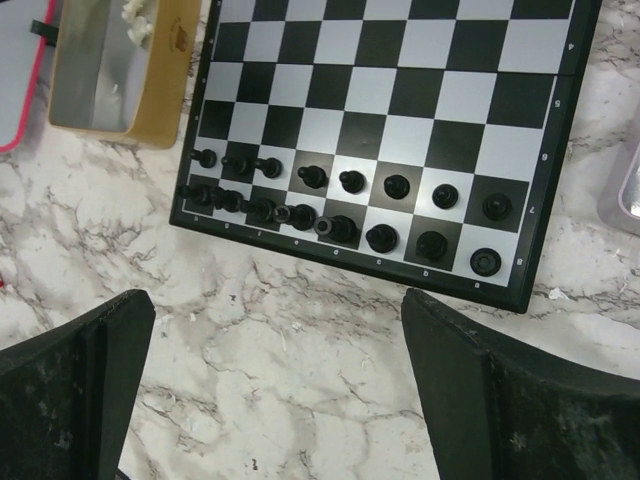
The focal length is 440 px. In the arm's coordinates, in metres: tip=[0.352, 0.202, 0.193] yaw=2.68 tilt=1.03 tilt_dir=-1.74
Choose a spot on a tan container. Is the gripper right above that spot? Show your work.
Tan container: pixel (118, 82)
Where the gripper would land: (393, 288)
Gap right in the image ≈ -0.264 m
Gap up in the image ≈ 0.204 m
Image right, in the arm's axes = (cos(yaw), sin(yaw)) = (cos(2.68), sin(2.68)) = (-0.895, 0.445)
Image up, in the arm's axes = (-sin(yaw), cos(yaw)) = (-0.445, -0.895)
Move = gap right × image right + gap up × image up = -0.264 × (-0.895, 0.445) + 0.204 × (-0.445, -0.895) = (0.146, -0.300) m
Target = tip + move = (0.352, 0.202) + (0.146, -0.300) = (0.498, -0.098) m
Distance to move = √(0.146² + (-0.300)²) = 0.334 m
Lined up (within 0.02 m)? 0.334 ≥ 0.02, so no
